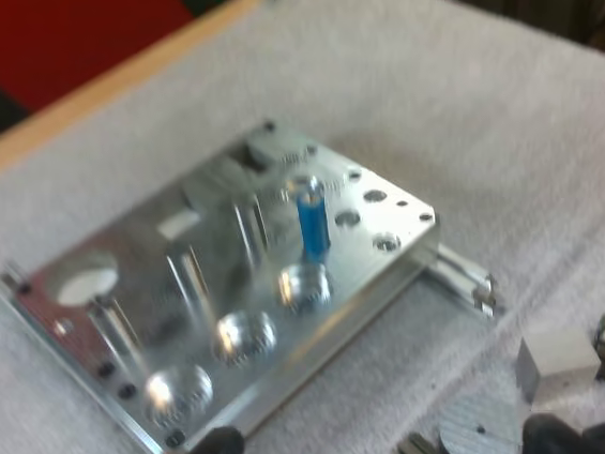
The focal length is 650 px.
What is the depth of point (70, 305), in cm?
41.8
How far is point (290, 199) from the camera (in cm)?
46.6
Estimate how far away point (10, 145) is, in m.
0.613
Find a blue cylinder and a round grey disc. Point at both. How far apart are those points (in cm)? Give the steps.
Blue cylinder: at (311, 202), depth ≈ 39.8 cm
Round grey disc: at (479, 425), depth ≈ 38.0 cm
Offset in the image plane ≈ 16.5 cm
Depth offset = 39.8 - 38.0 = 1.8 cm
Straight-line distance = √(offset in the image plane² + depth offset²) = √(16.5² + 1.8²) = 16.6 cm
